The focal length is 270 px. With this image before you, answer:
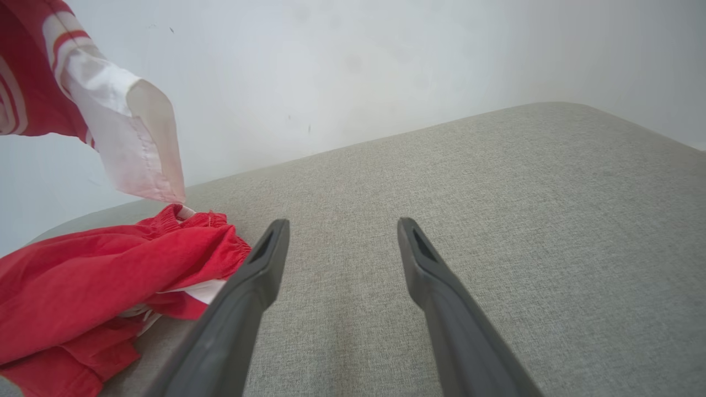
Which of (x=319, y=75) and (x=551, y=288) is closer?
(x=551, y=288)

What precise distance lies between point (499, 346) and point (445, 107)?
0.56 m

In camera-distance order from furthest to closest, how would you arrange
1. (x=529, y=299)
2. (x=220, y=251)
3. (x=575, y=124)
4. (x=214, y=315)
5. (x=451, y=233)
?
(x=575, y=124), (x=451, y=233), (x=220, y=251), (x=529, y=299), (x=214, y=315)

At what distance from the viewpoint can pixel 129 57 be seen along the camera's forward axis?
482 mm

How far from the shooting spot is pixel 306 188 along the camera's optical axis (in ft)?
1.05

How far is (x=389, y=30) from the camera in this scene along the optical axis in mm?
477

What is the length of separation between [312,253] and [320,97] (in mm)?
394

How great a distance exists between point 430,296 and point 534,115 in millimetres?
398

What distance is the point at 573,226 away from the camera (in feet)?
0.64

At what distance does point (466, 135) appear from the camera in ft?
1.15

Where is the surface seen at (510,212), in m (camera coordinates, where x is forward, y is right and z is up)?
(0.218, 0.128, -0.012)

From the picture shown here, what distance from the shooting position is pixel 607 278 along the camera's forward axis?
0.515ft

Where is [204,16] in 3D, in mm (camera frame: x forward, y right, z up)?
(455, -258, 315)

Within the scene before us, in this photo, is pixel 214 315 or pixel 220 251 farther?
pixel 220 251

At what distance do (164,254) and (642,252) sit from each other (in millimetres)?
306

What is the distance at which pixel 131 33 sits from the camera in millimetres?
463

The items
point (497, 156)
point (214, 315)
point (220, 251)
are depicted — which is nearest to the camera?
point (214, 315)

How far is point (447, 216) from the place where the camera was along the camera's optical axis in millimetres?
228

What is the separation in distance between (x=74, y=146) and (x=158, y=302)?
64.3 centimetres

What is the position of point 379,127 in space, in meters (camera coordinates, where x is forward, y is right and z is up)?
(0.569, 0.055, 0.147)

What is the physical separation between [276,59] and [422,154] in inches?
13.63

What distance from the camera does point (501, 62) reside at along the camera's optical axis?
50.7cm

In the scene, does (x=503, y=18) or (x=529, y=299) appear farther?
(x=503, y=18)
